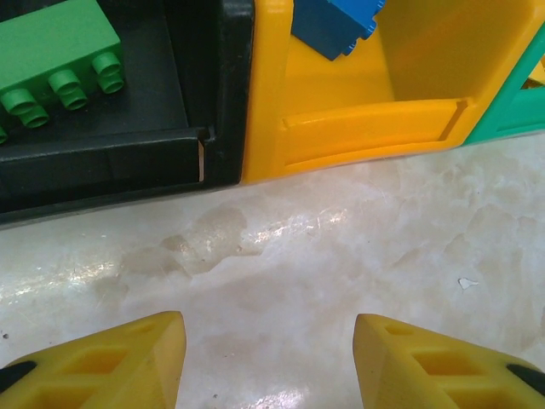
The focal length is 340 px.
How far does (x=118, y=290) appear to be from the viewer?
0.142 m

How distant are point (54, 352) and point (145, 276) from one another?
0.260ft

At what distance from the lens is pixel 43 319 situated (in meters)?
0.132

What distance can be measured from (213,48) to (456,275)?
19.3 centimetres

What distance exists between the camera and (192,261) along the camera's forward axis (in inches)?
6.05

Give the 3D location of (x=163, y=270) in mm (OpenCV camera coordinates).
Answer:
(-46, 28, 149)

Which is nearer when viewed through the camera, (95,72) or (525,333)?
(95,72)

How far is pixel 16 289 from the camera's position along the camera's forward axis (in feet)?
0.427

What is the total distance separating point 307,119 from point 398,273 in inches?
4.48

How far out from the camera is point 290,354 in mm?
165

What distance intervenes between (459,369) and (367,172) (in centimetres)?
13.3

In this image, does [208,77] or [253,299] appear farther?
[253,299]

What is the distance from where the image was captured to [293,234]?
0.562 ft

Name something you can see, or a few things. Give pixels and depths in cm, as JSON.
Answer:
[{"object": "blue lego", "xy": [335, 25], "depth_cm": 16.0}, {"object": "black bin", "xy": [102, 161], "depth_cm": 10.7}, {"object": "green lego", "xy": [50, 51], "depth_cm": 11.1}, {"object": "orange bin", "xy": [358, 128], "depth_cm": 13.9}]

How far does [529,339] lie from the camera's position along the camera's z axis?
8.70 inches

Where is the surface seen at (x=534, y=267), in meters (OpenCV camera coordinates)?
(0.185, 0.041, 0.229)

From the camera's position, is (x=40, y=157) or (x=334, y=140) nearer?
(x=40, y=157)

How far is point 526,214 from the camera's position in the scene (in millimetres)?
231
